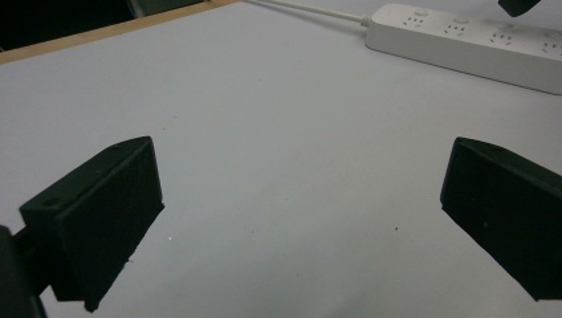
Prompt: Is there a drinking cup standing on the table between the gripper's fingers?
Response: No, there isn't.

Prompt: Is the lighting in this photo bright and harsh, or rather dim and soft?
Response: Rather dim and soft

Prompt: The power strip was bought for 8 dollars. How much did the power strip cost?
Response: The power strip cost 8 dollars.

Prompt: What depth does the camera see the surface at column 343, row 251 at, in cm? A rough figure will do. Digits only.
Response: 17

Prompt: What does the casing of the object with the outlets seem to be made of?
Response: It seems to be made of white plastic.

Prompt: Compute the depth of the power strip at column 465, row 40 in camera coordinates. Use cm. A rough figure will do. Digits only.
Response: 29

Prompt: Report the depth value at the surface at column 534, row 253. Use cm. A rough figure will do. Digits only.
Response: 7

